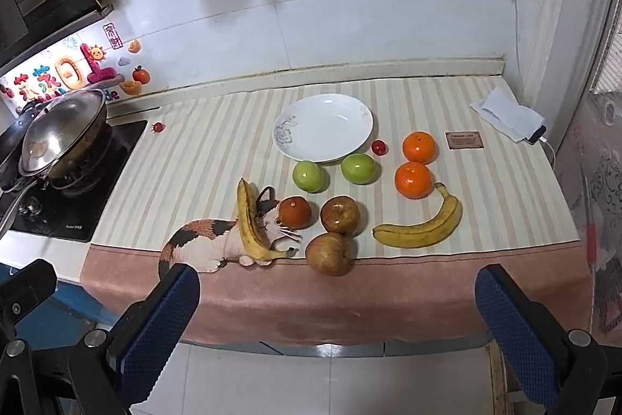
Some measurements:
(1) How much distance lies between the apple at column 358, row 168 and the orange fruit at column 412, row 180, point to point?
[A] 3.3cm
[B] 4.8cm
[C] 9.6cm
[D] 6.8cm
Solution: [C]
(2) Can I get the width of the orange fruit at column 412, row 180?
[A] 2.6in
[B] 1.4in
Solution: [A]
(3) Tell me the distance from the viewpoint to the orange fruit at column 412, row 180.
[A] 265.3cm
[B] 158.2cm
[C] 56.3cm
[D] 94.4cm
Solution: [C]
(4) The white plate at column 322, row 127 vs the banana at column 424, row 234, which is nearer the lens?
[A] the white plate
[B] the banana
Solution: [B]
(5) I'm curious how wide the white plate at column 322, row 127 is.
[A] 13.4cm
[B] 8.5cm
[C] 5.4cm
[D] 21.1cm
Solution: [D]
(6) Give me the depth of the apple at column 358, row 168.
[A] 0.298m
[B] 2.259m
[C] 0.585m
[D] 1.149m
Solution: [C]
